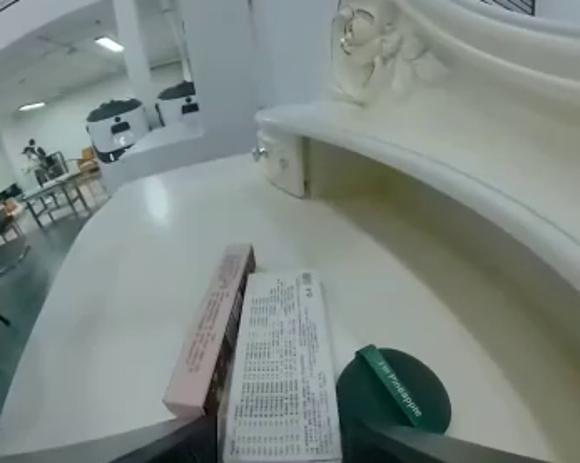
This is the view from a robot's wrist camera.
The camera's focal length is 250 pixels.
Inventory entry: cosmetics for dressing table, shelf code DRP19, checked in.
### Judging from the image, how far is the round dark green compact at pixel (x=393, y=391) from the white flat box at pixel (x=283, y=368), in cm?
5.3 cm.

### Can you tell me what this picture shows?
A white vanity-style table with carved trim holds a pink box, a white printed box and a round dark green item, with a mirror behind it and a room with tables off to the left.

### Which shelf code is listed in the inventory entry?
DRP19

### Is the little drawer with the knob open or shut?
Shut

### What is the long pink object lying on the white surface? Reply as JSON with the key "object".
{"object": "box"}

